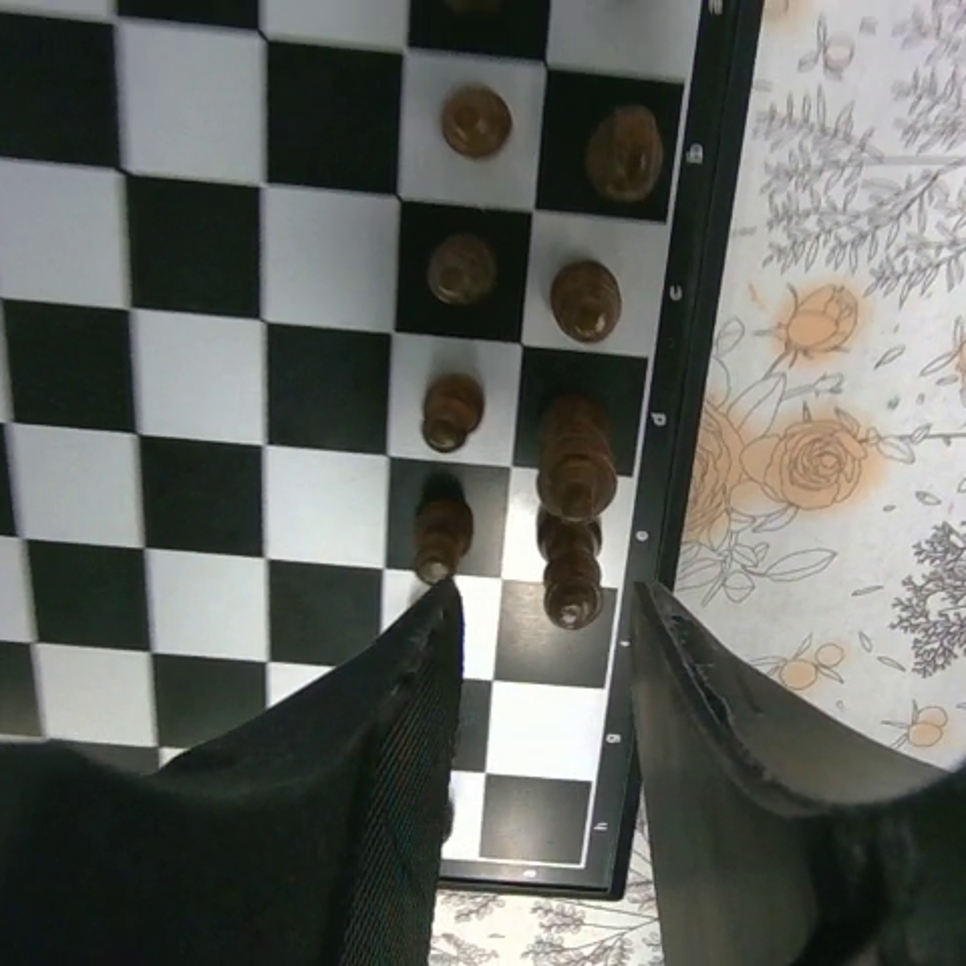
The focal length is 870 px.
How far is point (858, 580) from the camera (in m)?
0.254
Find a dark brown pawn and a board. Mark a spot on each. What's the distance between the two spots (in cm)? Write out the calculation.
Dark brown pawn: at (584, 286), depth ~ 19.8 cm
Board: at (139, 190), depth ~ 20.0 cm
Difference across the image ~ 10.6 cm
Depth difference = 20.0 - 19.8 = 0.2 cm
Distance = sqrt(difference across the image**2 + depth difference**2) = sqrt(10.6**2 + 0.2**2) = 10.6 cm
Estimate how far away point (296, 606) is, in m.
0.236
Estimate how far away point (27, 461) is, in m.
0.221
